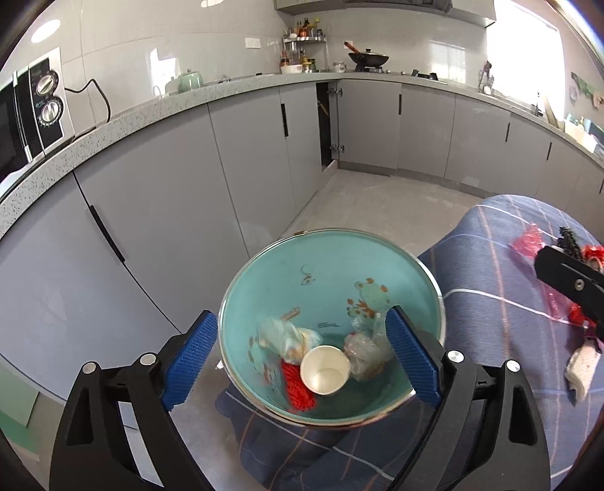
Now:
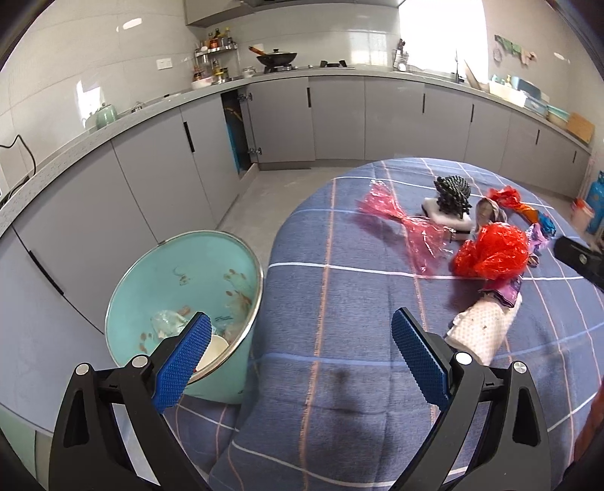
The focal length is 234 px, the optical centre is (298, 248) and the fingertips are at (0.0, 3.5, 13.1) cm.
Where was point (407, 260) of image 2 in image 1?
[545, 302]
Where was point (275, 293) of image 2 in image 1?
[469, 322]
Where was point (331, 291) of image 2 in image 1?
[510, 325]
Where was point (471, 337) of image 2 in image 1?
[581, 373]
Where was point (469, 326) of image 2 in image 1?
[581, 364]
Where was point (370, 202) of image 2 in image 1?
[523, 241]
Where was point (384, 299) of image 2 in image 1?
[537, 336]
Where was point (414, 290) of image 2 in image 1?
[550, 330]
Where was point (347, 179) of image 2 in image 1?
[490, 209]
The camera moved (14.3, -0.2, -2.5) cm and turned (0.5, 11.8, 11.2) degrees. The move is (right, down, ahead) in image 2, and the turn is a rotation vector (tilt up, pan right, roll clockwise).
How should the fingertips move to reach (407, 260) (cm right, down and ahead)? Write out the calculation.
Same point in image 1: (545, 302)
Lens distortion: too large to triangulate
Depth by eye ≈ 22.5 cm
Right of the camera ≈ 11.4 cm
Down from the camera ≈ 1.2 cm
From the fingertips = (right, down, depth) - fingertips = (11.4, 1.2, 22.5) - (0.0, 3.5, 13.1) = (11.4, -2.3, 9.4) cm
Between the fingers? no
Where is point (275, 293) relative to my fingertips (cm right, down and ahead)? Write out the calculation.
Same point in image 1: (469, 322)
Lens distortion: too large to triangulate
Depth by eye ≈ 20.8 cm
Right of the camera = (x - centre x) × depth / focal length = (275 - 298) × 20.8 / 234 = -2.0 cm
Down from the camera = (y - centre y) × depth / focal length = (293 - 248) × 20.8 / 234 = 4.0 cm
From the fingertips = (right, down, depth) - fingertips = (-2.0, 4.0, 20.8) - (0.0, 3.5, 13.1) = (-2.0, 0.5, 7.7) cm
Between the fingers? no
